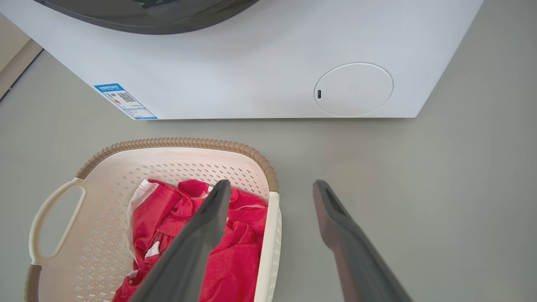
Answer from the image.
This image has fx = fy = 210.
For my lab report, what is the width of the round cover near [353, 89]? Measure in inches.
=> Looks like 3.9 inches.
